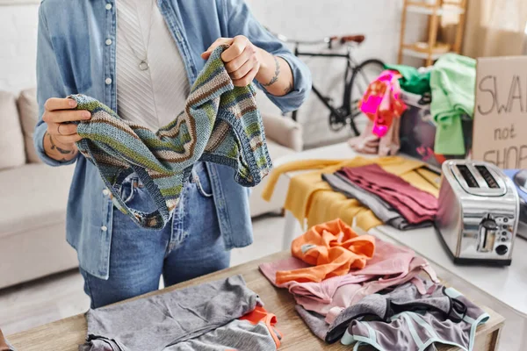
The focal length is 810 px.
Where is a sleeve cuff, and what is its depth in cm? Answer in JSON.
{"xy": [41, 151], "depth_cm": 176.9}
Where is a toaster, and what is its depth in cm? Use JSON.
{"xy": [477, 212], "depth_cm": 196.7}
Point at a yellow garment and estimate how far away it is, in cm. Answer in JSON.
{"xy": [334, 202], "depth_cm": 233.7}
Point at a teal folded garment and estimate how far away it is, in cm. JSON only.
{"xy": [178, 141], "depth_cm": 166.7}
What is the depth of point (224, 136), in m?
1.72
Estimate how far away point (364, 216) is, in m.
2.24
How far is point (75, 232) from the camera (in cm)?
191.8
